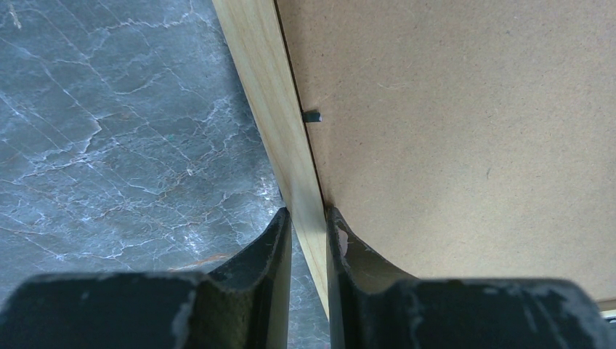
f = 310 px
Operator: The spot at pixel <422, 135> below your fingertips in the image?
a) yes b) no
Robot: b)
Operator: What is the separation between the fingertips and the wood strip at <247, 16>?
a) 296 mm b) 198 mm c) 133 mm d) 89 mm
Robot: d)
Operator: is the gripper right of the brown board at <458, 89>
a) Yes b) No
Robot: b)
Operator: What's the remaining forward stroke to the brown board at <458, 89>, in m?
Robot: 0.017 m
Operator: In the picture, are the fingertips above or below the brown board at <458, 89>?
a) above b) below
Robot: b)
